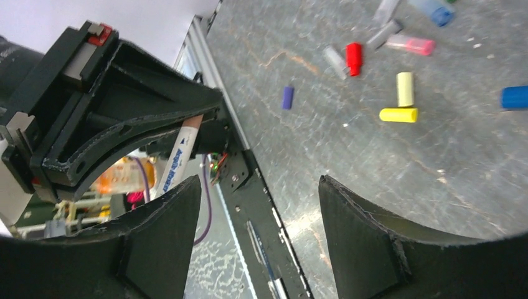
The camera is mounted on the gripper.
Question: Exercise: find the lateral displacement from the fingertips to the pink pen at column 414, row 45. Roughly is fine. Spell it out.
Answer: right by fourteen centimetres

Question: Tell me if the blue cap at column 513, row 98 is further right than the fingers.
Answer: yes

